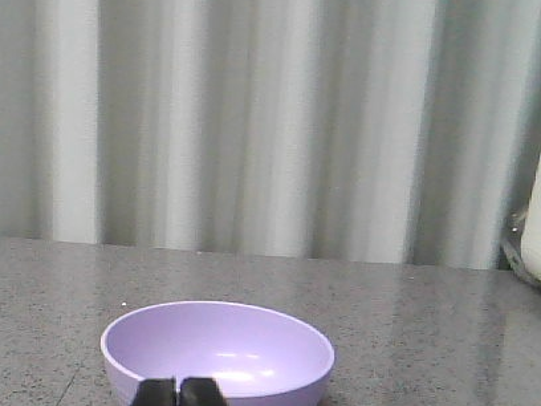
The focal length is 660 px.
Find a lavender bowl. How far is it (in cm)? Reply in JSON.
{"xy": [269, 362], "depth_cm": 41.9}
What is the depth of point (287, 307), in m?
0.607
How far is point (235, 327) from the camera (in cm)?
43.4
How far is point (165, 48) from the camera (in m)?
0.744
